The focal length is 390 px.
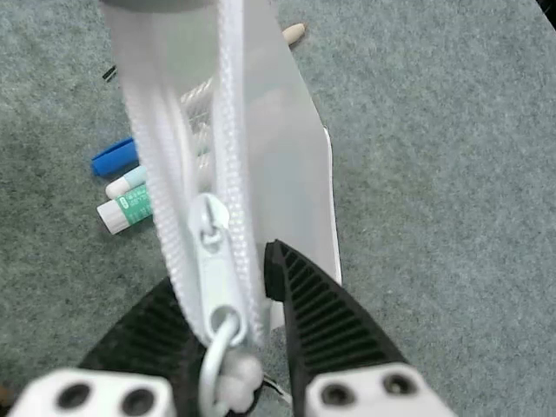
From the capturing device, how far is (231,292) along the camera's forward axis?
0.319 feet

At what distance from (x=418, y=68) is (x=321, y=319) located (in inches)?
12.00

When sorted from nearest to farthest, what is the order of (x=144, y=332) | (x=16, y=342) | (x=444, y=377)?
(x=144, y=332), (x=16, y=342), (x=444, y=377)

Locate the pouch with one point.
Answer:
(269, 147)

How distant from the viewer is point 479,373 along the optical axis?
1.028ft

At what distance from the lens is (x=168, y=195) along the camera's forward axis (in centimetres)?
9.7

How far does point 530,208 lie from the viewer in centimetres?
35.6

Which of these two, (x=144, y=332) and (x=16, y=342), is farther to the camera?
(x=16, y=342)

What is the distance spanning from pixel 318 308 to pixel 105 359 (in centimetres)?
5.0

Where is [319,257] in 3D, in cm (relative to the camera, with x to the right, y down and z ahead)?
(3.0, 3.5, 25.9)

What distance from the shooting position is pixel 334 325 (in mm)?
94

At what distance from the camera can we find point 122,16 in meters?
0.10

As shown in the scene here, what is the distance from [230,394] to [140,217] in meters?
0.17

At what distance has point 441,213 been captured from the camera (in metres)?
0.33

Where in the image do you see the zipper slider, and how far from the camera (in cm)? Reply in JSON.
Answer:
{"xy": [211, 248], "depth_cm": 9.8}

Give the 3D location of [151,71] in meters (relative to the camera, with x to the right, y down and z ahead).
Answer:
(-0.030, -0.033, 0.098)

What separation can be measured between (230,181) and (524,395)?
35.3 cm

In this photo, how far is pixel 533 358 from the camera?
1.089ft

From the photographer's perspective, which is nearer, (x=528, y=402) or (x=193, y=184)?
(x=193, y=184)
